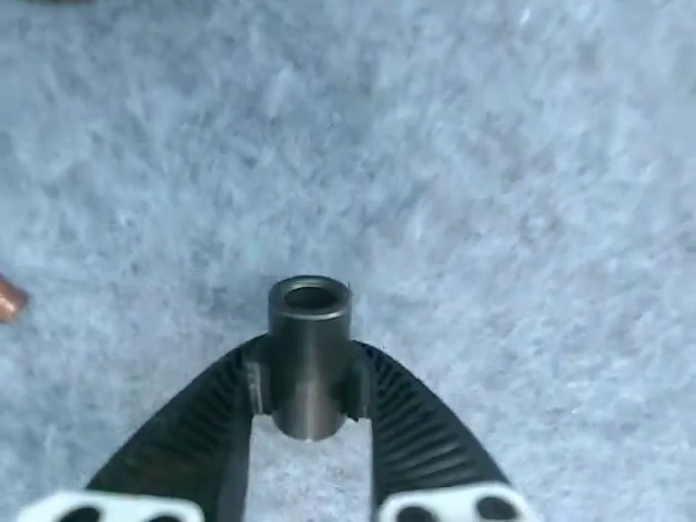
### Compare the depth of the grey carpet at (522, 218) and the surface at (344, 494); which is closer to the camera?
the grey carpet at (522, 218)

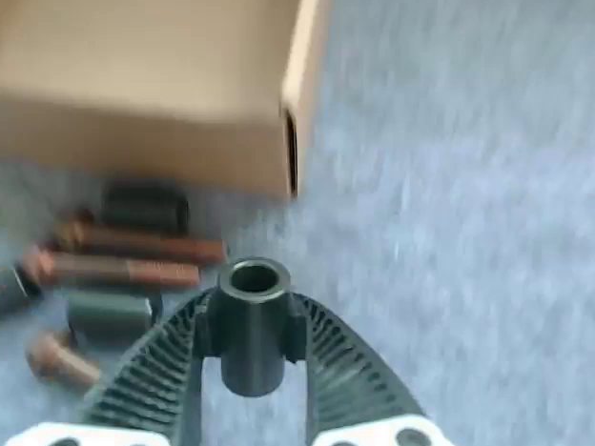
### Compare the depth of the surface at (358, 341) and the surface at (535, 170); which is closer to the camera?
the surface at (358, 341)

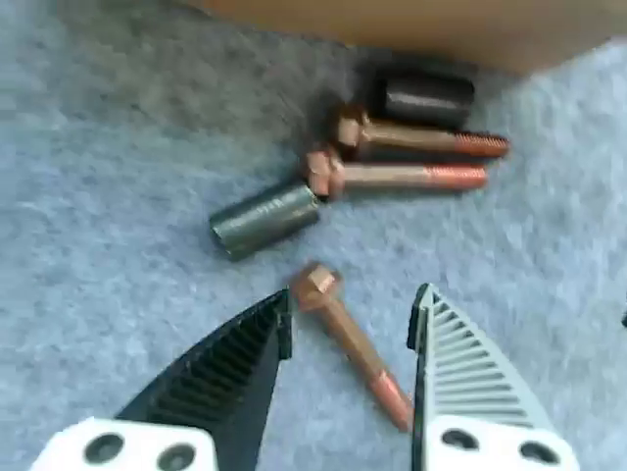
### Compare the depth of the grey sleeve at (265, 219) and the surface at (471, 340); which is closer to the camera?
the surface at (471, 340)

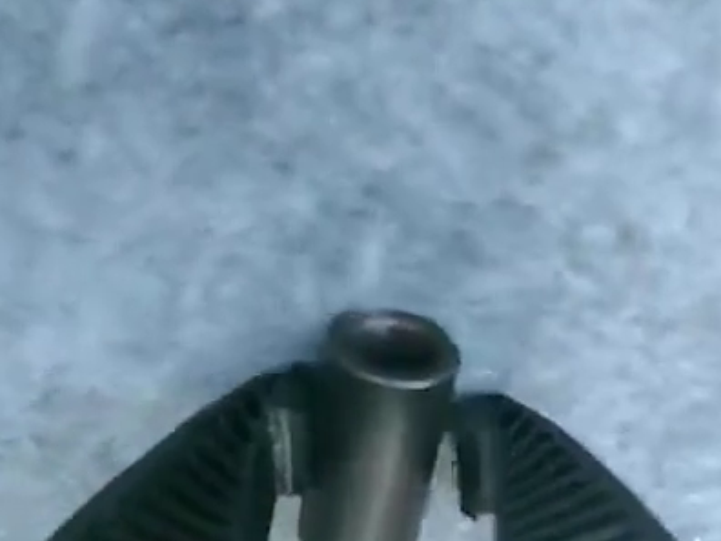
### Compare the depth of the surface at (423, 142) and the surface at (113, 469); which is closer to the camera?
the surface at (423, 142)

